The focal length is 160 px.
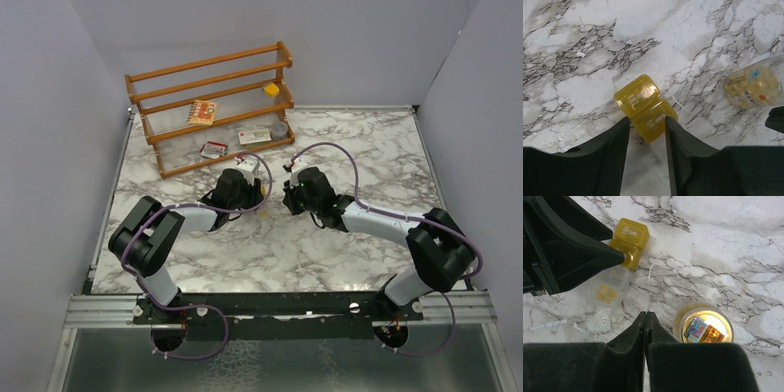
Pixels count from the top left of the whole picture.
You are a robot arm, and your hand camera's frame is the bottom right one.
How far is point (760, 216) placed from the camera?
207mm

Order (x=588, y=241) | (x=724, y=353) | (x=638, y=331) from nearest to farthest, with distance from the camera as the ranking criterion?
(x=724, y=353) < (x=638, y=331) < (x=588, y=241)

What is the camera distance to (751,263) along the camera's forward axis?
206mm

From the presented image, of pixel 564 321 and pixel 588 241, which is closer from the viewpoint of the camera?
pixel 588 241

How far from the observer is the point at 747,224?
209 millimetres

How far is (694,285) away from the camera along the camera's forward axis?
21.3 centimetres

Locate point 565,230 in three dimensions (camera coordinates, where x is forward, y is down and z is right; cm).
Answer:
(11.2, -4.5, -6.2)

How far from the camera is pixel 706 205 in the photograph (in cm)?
21.7

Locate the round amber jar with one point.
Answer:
(703,326)

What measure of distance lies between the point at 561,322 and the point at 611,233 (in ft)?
0.485

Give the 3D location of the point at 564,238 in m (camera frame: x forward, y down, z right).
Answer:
(0.110, -0.039, -0.062)

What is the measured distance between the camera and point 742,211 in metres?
0.210

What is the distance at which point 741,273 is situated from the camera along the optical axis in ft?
0.677

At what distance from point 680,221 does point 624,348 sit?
201 mm

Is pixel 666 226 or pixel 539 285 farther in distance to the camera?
pixel 666 226

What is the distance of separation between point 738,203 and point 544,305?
31.1 cm

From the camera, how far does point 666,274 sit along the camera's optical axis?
21.9 cm

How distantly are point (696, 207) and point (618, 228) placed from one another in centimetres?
11.1
